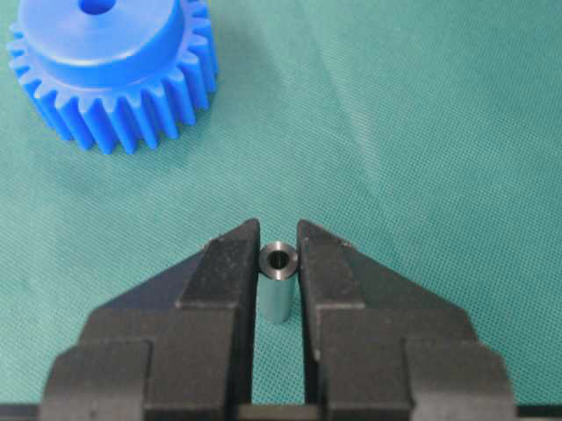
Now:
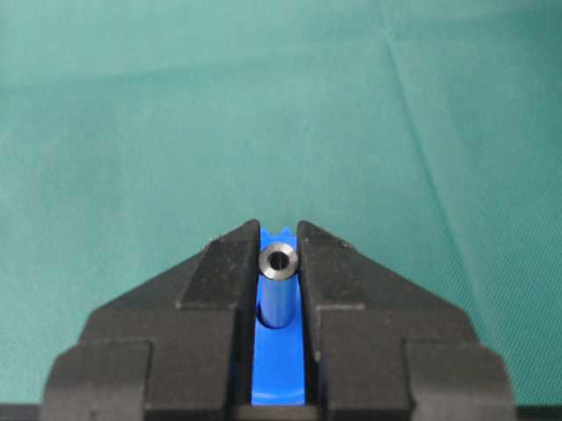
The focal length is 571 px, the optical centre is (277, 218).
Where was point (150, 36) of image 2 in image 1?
out of view
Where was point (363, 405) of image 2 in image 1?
on the gripper
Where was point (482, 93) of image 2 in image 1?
out of view
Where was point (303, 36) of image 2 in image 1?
out of view
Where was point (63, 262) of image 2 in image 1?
out of view
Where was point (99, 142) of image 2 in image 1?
out of view
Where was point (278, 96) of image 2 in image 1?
out of view
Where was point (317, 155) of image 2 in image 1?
out of view
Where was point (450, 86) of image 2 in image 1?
out of view
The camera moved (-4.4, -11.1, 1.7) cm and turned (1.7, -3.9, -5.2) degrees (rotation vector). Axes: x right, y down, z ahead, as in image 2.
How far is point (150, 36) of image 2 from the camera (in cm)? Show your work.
Match in image 1: out of view, so can't triangulate
Depth by eye ≈ 32.1 cm
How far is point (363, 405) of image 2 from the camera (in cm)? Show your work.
Match in image 1: it moves with the camera, so can't triangulate
Depth by eye ≈ 7.7 cm
